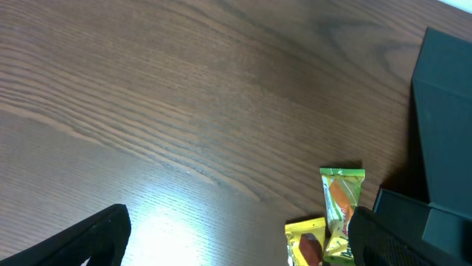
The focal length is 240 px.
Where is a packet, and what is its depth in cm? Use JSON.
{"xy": [304, 232], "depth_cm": 31.4}
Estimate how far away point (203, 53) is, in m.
0.323
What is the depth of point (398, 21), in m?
0.338
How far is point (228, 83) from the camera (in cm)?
32.4
